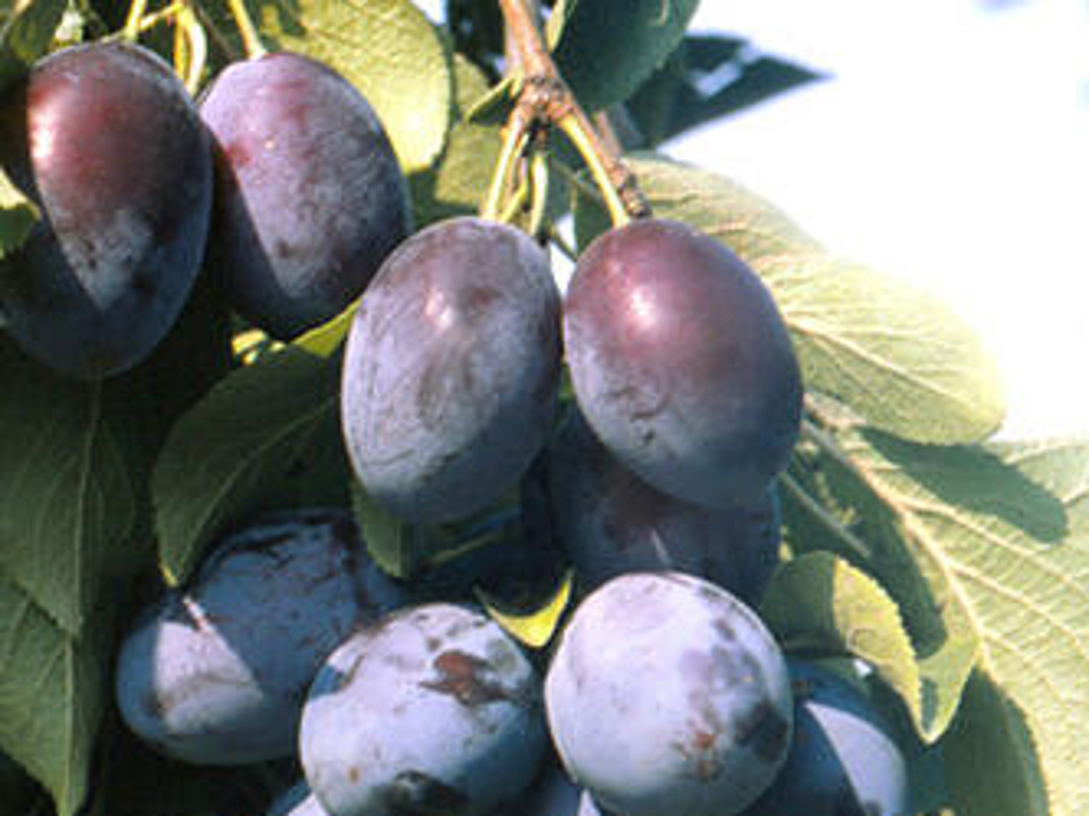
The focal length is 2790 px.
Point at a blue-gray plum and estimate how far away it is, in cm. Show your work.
Position in the image: (103, 208)
Edges: (86, 378), (116, 40)
Span in pixels = sqrt((116 - 86)**2 + (378 - 40)**2) = 339 px
True span ~ 4.6 cm
Distance = focal length * true span / span in pixels = 2790 * 4.6 / 339 = 37.9 cm
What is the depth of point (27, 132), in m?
0.382
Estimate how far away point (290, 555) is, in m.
0.411
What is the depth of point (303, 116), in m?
0.399
